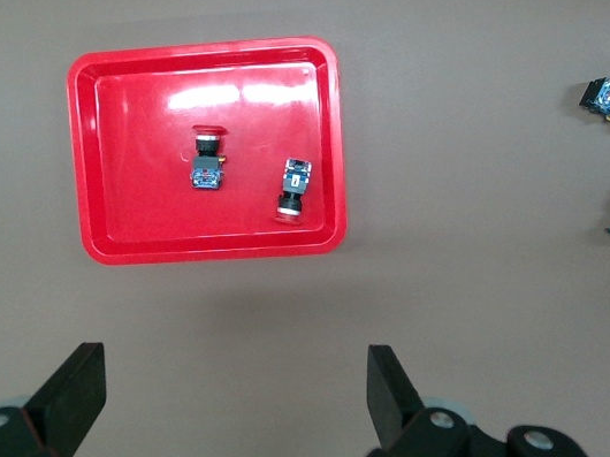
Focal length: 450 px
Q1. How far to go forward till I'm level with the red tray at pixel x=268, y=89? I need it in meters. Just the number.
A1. 0.414

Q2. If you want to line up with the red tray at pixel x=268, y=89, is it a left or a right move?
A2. right

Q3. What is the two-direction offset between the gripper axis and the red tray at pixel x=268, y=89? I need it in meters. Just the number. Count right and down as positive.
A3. (0.013, -0.148)

